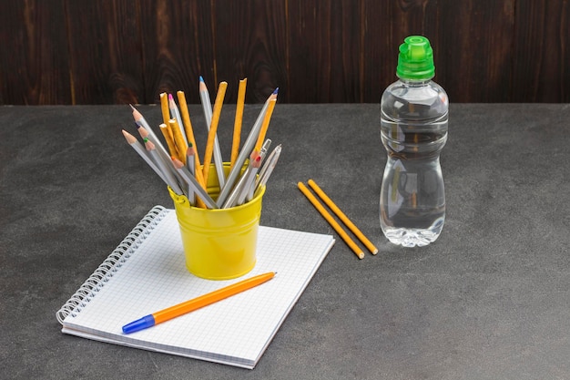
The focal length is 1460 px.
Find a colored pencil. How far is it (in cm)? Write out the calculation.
Position in the image: (245, 151)
Endpoints: (219, 203), (276, 88)
Apparent size = √((276 − 219)² + (203 − 88)²) = 128 px
Real size ≈ 11.0 cm
Depth = focal length × real size / apparent size = 1460 × 11.0 / 128 = 125.5 cm
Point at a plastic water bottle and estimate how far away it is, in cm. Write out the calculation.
Position in the image: (412, 148)
Endpoints: (411, 245), (416, 35)
Apparent size = √((416 − 411)² + (245 − 35)²) = 210 px
Real size ≈ 19.2 cm
Depth = focal length × real size / apparent size = 1460 × 19.2 / 210 = 133.5 cm
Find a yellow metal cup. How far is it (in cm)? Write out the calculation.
Position in the image: (218, 234)
Endpoints: (210, 167), (229, 278)
Apparent size = √((229 − 210)² + (278 − 167)²) = 113 px
Real size ≈ 9.7 cm
Depth = focal length × real size / apparent size = 1460 × 9.7 / 113 = 125.3 cm
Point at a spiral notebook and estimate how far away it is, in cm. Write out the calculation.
Position in the image: (171, 282)
Endpoints: (56, 313), (308, 282)
Apparent size = √((308 − 56)² + (313 − 282)²) = 254 px
Real size ≈ 21.6 cm
Depth = focal length × real size / apparent size = 1460 × 21.6 / 254 = 124.2 cm
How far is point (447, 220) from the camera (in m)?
1.369
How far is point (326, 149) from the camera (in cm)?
152.2
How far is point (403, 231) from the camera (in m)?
1.346
